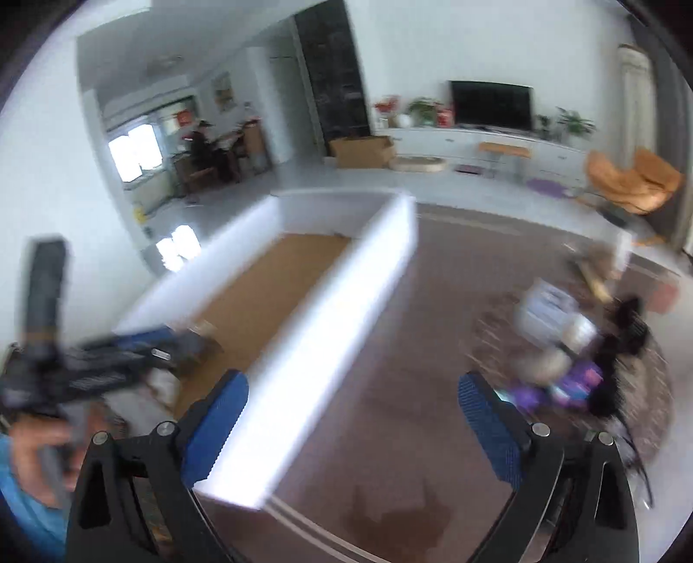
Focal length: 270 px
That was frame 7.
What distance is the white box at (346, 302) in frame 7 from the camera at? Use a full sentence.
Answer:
Measured from the camera, the white box at (346, 302) in frame 7 is 10.7 inches away.
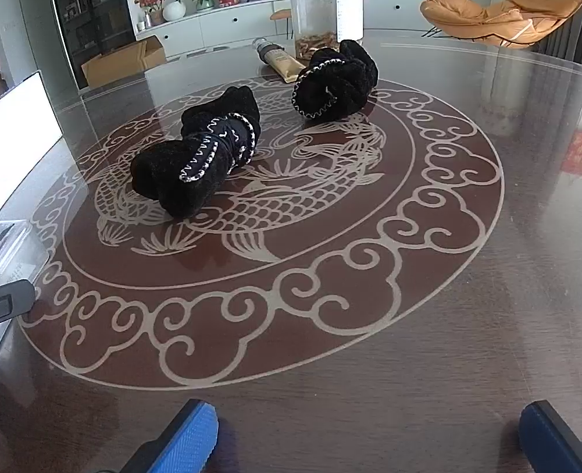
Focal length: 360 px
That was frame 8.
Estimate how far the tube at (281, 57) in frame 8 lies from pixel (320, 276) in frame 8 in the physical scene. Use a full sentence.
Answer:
Measured in 3D, the distance from pixel (320, 276) in frame 8 to the tube at (281, 57) in frame 8 is 11.7 inches.
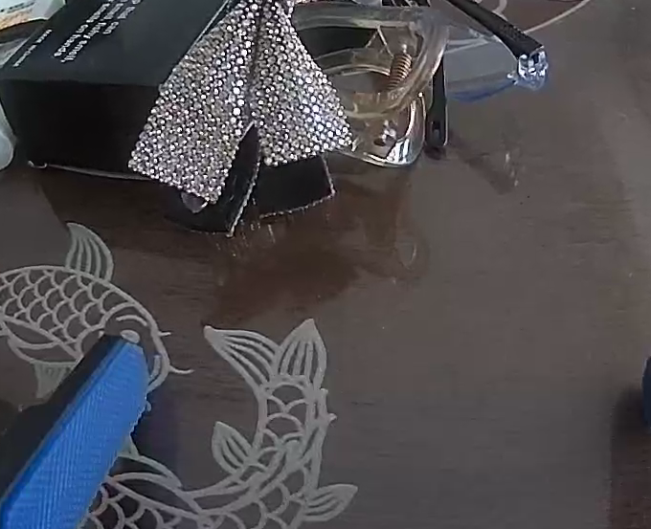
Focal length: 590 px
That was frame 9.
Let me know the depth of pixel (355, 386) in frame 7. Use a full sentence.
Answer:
Pixel (355, 386) in frame 7 is at a depth of 10.5 inches.
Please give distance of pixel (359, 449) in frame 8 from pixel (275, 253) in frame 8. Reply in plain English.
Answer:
Straight-line distance, pixel (359, 449) in frame 8 to pixel (275, 253) in frame 8: 3.6 inches.
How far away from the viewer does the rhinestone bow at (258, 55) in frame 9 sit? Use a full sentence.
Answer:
The rhinestone bow at (258, 55) in frame 9 appears at a camera distance of 4.5 inches.
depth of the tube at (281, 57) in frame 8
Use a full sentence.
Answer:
The tube at (281, 57) in frame 8 appears at a camera distance of 14.0 inches.
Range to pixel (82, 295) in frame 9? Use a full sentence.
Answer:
The estimated depth of pixel (82, 295) in frame 9 from the camera is 5.3 inches.
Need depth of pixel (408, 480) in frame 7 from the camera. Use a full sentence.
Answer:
The camera sees pixel (408, 480) in frame 7 at a depth of 7.3 inches.
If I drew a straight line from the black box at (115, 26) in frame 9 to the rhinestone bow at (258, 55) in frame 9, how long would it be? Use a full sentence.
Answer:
The 3D distance between the black box at (115, 26) in frame 9 and the rhinestone bow at (258, 55) in frame 9 comes to 2.3 inches.
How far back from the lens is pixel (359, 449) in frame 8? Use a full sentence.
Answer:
The camera is separated from pixel (359, 449) in frame 8 by 3.7 inches.
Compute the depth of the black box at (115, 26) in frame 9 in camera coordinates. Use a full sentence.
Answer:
The estimated depth of the black box at (115, 26) in frame 9 from the camera is 5.7 inches.
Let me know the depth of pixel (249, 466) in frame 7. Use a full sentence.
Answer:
Pixel (249, 466) in frame 7 appears at a camera distance of 6.7 inches.
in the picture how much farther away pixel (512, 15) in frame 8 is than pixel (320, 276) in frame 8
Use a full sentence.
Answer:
How much farther pixel (512, 15) in frame 8 is than pixel (320, 276) in frame 8 from the camera: 40.5 inches.
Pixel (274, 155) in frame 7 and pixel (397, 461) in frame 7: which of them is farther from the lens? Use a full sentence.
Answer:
Comparing pixel (397, 461) in frame 7 and pixel (274, 155) in frame 7, the more distant object is pixel (274, 155) in frame 7.
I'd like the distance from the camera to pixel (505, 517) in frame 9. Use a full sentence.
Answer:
The distance from the camera to pixel (505, 517) in frame 9 is 3.8 inches.
